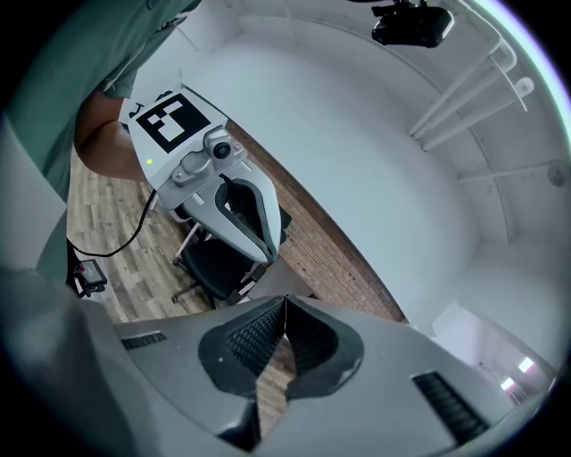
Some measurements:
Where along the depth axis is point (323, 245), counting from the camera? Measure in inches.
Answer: 53.6
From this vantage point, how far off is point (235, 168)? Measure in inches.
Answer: 5.1
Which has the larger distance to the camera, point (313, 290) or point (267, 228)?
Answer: point (313, 290)
